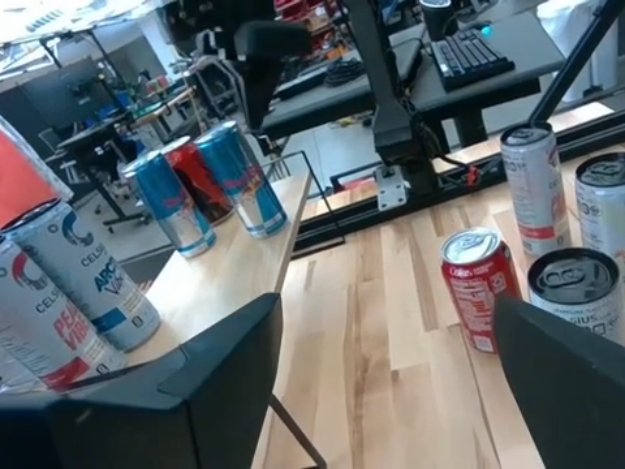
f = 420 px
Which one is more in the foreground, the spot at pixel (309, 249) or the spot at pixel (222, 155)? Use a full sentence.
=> Measured from the camera, the closer of the spot at pixel (309, 249) and the spot at pixel (222, 155) is the spot at pixel (222, 155).
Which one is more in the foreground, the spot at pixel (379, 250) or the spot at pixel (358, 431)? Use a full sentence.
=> Measured from the camera, the closer of the spot at pixel (379, 250) and the spot at pixel (358, 431) is the spot at pixel (358, 431).
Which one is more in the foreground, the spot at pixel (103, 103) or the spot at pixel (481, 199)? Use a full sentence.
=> Measured from the camera, the closer of the spot at pixel (103, 103) and the spot at pixel (481, 199) is the spot at pixel (481, 199).
